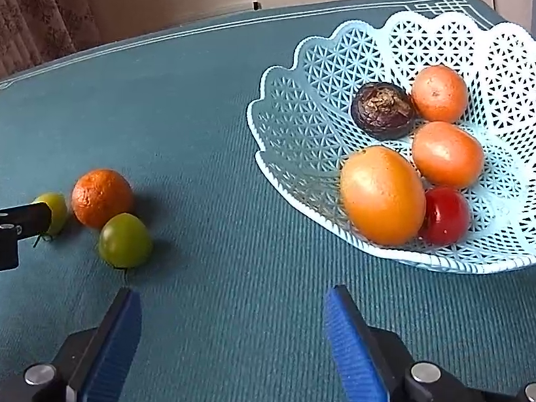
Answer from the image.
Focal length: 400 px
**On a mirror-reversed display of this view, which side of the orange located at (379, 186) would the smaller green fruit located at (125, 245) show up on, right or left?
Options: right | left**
right

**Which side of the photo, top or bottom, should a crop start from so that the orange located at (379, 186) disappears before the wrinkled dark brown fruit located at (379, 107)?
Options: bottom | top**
bottom

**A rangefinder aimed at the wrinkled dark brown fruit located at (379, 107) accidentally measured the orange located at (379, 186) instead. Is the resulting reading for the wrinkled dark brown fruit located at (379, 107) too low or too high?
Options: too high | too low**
too low

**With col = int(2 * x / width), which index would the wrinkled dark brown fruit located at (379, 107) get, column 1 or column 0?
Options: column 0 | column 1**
column 1

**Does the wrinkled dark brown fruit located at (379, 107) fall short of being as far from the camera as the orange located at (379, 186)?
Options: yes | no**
no

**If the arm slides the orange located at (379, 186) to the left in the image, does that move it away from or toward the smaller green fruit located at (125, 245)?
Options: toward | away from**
toward

